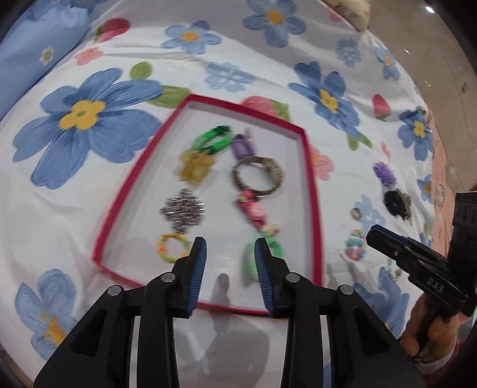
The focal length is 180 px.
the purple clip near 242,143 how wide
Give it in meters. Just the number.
0.030
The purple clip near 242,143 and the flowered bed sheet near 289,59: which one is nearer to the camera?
purple clip
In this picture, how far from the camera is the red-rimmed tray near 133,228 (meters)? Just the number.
0.162
